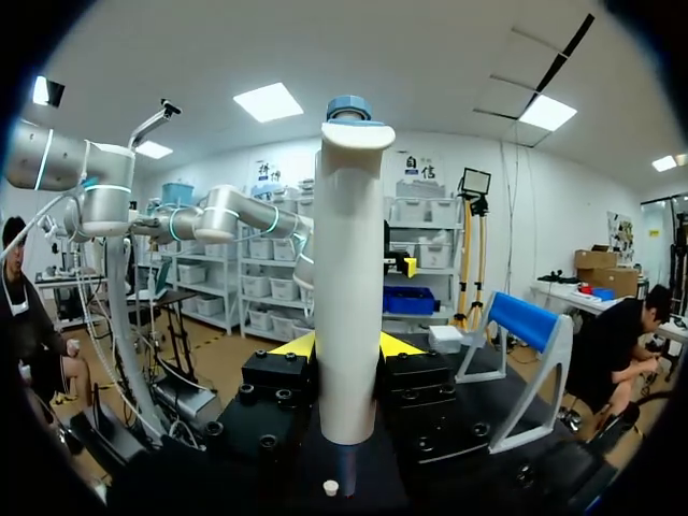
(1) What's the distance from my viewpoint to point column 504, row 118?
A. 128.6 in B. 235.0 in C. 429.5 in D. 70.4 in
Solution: D.
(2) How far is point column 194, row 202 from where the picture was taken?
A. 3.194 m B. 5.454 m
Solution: A.
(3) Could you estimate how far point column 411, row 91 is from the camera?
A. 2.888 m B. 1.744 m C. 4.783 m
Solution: B.
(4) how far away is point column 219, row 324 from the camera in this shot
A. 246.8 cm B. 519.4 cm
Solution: A.
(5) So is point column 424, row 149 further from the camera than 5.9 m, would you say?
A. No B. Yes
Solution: A.
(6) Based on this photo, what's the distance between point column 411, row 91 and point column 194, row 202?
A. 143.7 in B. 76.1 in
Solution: A.
